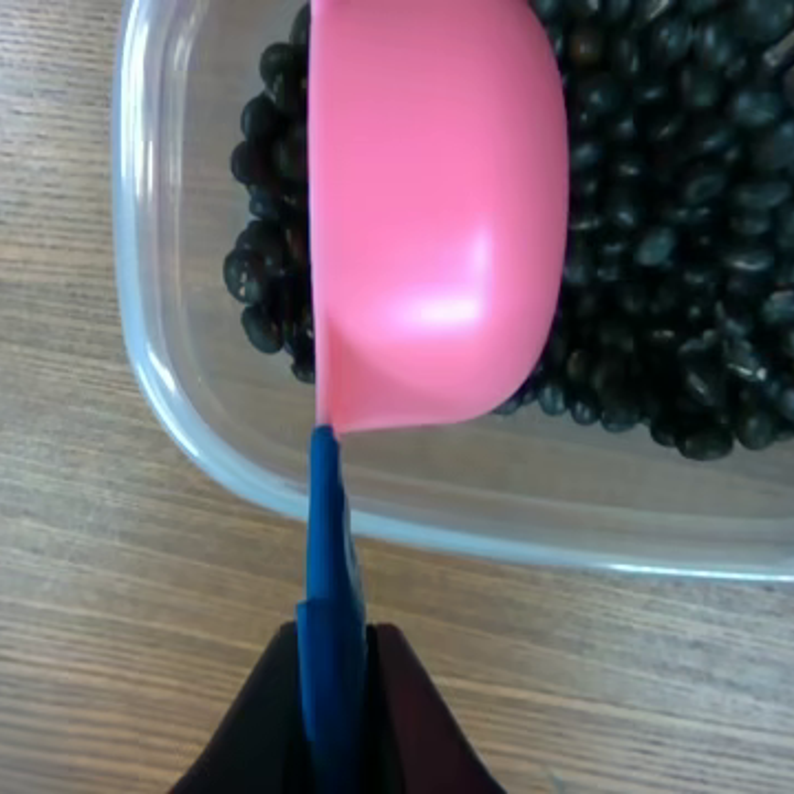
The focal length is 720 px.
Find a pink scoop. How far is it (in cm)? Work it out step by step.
Pixel: (442, 186)
Endpoints: (312, 216), (565, 216)
Span in the image = 565 - 312 = 253 px
True span ≈ 3.9 cm
Depth = focal length × true span / span in the image = 720 × 3.9 / 253 = 11.1 cm
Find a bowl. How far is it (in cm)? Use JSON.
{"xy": [523, 488], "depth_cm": 21.3}
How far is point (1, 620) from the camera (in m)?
0.262
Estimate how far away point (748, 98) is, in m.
0.132
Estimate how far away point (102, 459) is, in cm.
23.0
